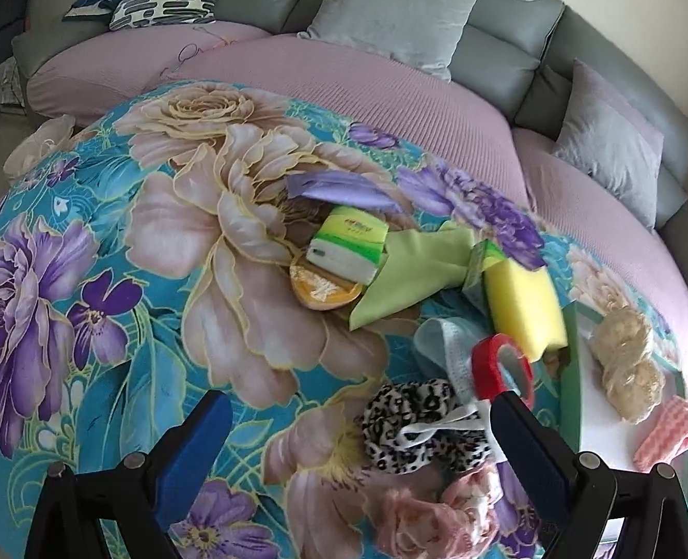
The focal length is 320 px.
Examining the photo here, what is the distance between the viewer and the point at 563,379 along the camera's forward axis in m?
0.227

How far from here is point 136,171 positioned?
244mm

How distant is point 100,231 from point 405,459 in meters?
0.286

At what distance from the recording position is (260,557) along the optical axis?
0.389 ft

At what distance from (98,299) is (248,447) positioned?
0.487 feet

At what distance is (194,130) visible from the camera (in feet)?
0.977

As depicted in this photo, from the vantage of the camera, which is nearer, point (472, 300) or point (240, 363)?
point (240, 363)

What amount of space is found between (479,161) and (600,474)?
1.610 feet

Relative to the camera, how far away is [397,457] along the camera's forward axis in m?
0.160

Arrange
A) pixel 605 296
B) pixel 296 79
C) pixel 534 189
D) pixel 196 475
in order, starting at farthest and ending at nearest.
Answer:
pixel 534 189 → pixel 296 79 → pixel 605 296 → pixel 196 475

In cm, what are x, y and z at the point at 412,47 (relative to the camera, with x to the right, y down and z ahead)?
(16.1, -58.4, 62.2)

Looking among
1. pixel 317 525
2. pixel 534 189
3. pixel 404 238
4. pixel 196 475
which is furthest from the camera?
pixel 534 189

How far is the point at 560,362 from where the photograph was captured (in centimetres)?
24.1

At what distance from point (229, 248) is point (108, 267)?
0.100 m

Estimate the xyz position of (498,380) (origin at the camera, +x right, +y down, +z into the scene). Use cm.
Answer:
(8.6, 5.6, 15.6)

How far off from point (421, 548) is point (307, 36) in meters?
0.943

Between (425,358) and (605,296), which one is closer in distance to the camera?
(425,358)

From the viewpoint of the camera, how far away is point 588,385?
233 millimetres

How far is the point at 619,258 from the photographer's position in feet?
1.412

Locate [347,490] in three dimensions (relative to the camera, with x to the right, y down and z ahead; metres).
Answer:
(0.001, 0.121, 0.154)

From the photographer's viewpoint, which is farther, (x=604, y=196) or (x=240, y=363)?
(x=604, y=196)

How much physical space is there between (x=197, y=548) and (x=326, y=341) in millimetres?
158

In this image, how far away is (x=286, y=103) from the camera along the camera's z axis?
38.4 centimetres
